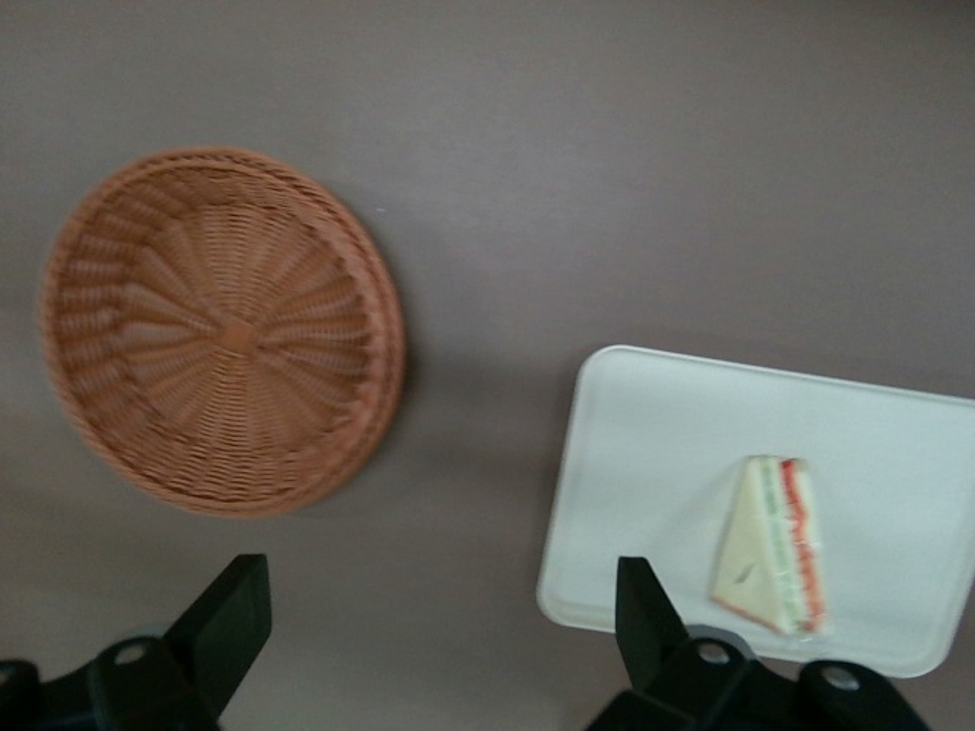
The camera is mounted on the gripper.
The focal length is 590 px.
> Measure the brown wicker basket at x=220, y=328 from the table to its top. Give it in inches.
about 2.3 inches
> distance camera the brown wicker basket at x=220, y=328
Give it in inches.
about 19.8 inches
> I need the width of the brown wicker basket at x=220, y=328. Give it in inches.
about 11.4 inches
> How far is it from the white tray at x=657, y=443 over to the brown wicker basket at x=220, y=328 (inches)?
about 15.4 inches
